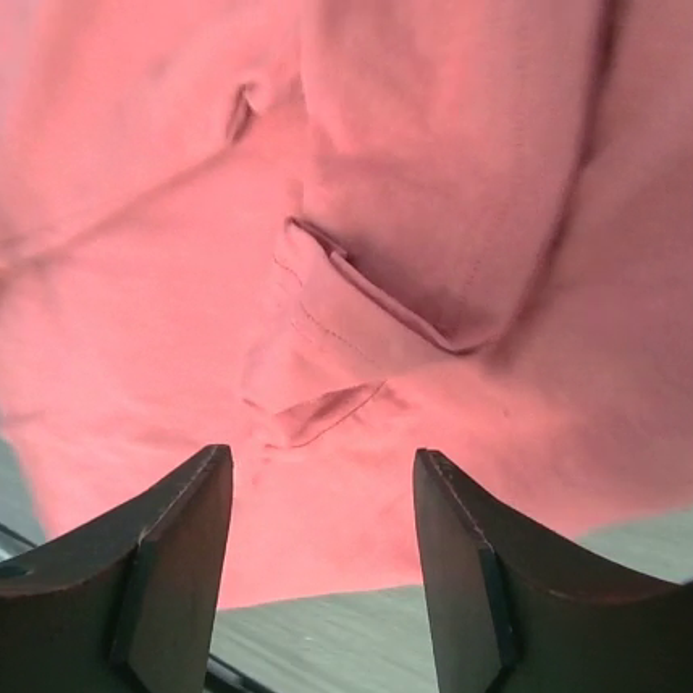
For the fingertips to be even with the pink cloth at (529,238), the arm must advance 48mm.
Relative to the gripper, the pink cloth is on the right.
